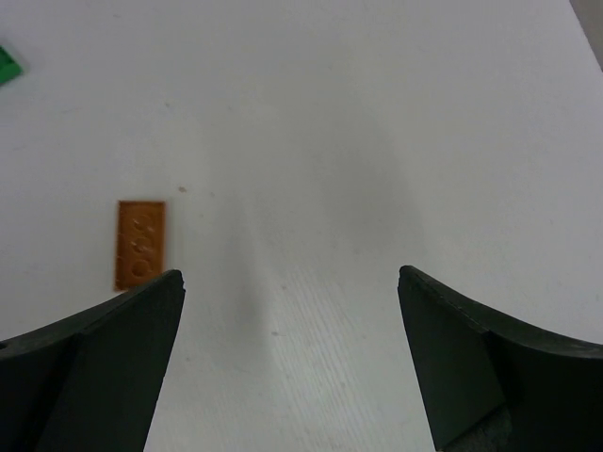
Distance from the spot at x=209, y=141 to the spot at x=371, y=178 in centimetres? Digits only. 13.9
What's the straight distance from the spot at x=39, y=77 over to the spot at x=562, y=239 in centimetres? Digits only. 47.4
Say whether the spot at x=371, y=178 sits closer to the lens than the spot at x=316, y=424 does. True or false? false
depth from camera for the spot at x=124, y=221
Give it in centimetres. Digits only. 26.1
